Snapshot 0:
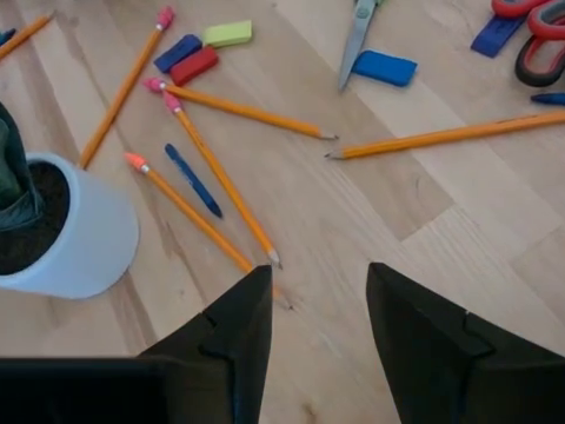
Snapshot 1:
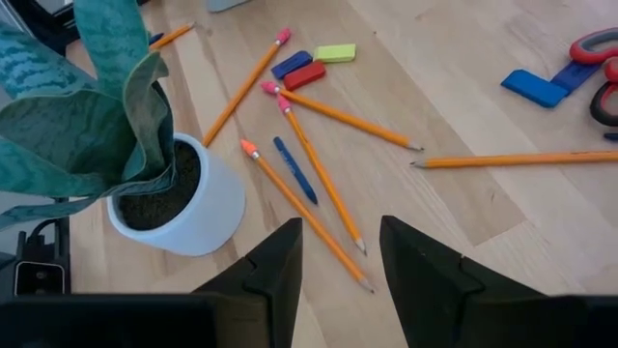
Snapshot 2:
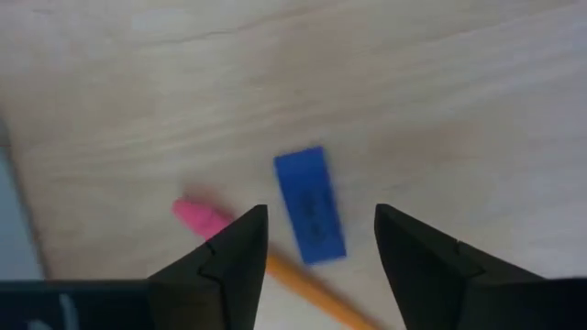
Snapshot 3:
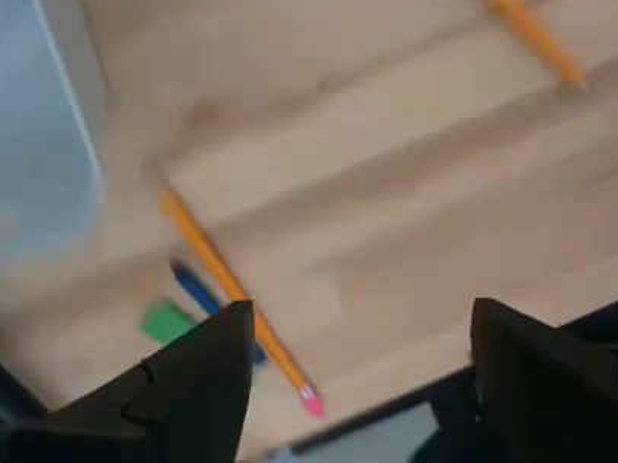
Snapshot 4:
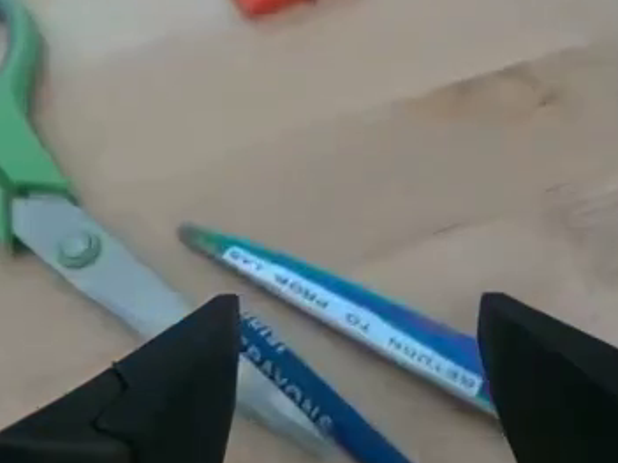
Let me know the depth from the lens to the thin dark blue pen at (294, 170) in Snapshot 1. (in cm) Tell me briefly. I'd estimate 31.1 cm.
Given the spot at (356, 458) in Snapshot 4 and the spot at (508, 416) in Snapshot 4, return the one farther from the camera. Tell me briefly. The spot at (356, 458) in Snapshot 4 is farther.
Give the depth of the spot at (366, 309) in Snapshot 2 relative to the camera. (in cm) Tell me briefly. 14.8 cm, roughly.
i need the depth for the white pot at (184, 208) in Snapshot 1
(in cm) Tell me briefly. Close to 25.3 cm.
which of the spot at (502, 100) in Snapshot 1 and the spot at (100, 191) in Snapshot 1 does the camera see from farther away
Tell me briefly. the spot at (502, 100) in Snapshot 1
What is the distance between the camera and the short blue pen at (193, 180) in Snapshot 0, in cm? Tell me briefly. Approximately 31.6 cm.
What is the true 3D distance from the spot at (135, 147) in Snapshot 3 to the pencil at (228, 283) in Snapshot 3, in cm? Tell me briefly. I get 8.9 cm.
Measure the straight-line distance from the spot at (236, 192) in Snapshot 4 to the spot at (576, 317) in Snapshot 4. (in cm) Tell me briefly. It comes to 9.8 cm.
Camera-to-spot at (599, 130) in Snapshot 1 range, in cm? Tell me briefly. I'd say 26.0 cm.
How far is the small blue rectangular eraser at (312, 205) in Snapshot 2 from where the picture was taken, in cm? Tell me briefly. It's roughly 12.4 cm from the lens.
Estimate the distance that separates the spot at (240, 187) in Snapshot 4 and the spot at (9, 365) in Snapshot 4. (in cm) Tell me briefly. About 7.4 cm.
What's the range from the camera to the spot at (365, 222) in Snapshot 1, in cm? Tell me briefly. About 27.7 cm.
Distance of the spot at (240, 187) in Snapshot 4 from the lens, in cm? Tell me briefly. Depth: 16.3 cm.
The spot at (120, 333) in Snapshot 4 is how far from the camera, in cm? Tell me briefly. Close to 14.4 cm.
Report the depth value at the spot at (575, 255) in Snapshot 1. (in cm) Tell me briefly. Close to 22.8 cm.
